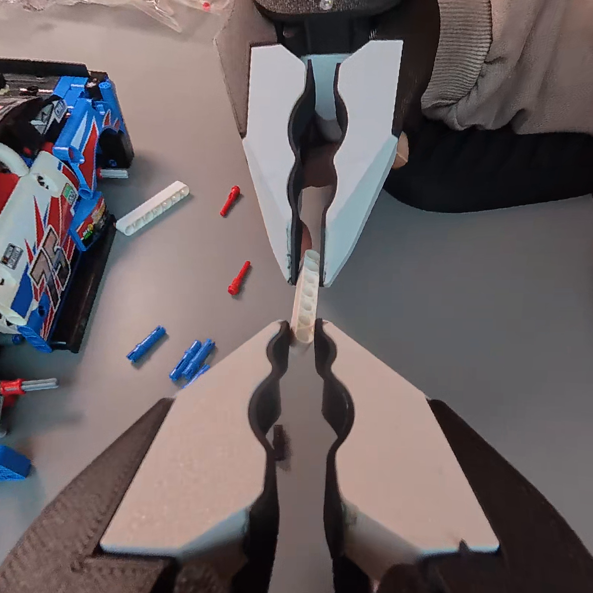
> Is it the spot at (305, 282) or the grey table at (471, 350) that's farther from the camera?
grey table at (471, 350)
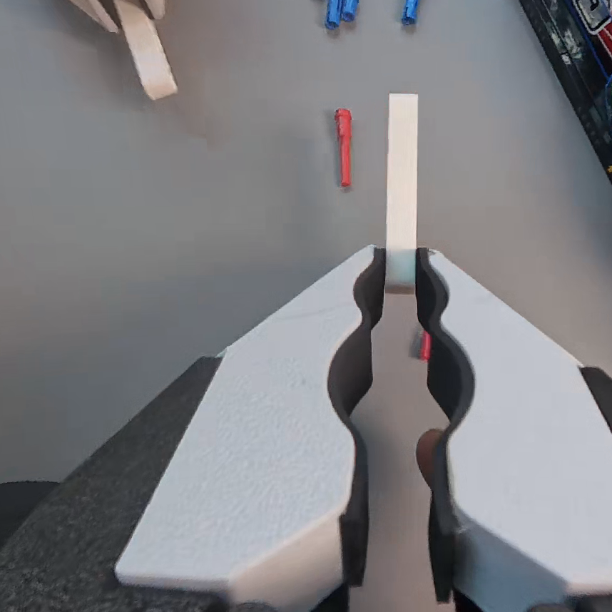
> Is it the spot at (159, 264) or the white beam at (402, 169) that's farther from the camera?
spot at (159, 264)
